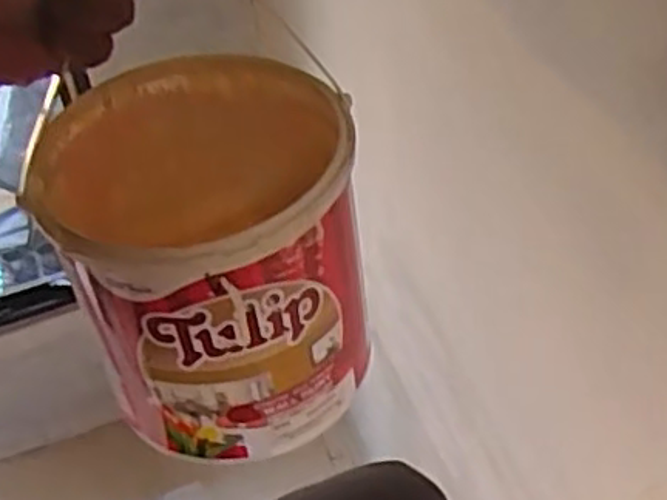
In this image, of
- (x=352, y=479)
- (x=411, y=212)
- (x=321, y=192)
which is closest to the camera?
(x=321, y=192)

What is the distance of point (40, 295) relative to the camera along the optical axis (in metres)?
2.534

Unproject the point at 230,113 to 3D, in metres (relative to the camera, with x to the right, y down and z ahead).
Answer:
(-0.065, -0.087, 0.585)

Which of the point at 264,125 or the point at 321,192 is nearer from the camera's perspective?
the point at 321,192

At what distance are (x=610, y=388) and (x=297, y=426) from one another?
517mm

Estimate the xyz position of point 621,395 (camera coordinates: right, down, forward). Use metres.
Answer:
(0.300, 0.152, 0.950)

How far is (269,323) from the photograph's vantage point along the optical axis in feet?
1.619

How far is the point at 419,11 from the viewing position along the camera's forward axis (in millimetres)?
1602

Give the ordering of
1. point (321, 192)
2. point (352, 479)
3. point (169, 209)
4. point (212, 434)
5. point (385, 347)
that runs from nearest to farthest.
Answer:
point (321, 192) < point (212, 434) < point (169, 209) < point (352, 479) < point (385, 347)

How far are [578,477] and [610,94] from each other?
18.35 inches

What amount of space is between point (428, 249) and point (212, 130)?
1.018 metres

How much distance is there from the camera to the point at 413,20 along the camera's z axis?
1617 mm

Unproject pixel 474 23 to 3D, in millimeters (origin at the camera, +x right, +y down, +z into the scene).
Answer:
(232, -372, 1507)

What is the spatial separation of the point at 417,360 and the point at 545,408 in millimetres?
596

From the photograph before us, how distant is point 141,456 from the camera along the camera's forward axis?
2708 mm

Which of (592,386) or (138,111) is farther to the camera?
(592,386)

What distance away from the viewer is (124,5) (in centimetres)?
43.2

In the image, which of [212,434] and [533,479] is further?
[533,479]

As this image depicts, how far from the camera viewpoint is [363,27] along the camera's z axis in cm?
170.1

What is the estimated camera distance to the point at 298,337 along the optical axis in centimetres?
51.4

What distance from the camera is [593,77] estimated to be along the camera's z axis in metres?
0.861

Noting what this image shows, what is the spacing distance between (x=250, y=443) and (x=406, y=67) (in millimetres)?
1240

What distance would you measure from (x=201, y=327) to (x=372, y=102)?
1340 millimetres
